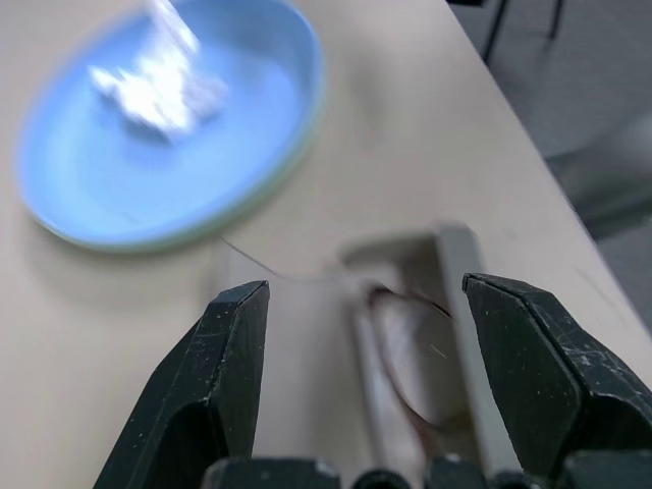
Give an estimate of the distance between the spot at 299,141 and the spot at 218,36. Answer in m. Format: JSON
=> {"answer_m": 0.109}
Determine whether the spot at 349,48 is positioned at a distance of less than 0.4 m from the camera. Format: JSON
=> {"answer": true}
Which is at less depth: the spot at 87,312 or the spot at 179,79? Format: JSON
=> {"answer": "spot at 87,312"}
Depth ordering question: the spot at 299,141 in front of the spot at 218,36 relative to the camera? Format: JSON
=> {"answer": true}
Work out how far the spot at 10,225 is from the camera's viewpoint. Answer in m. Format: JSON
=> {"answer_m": 0.232}
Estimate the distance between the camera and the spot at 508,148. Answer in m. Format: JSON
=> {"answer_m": 0.203}
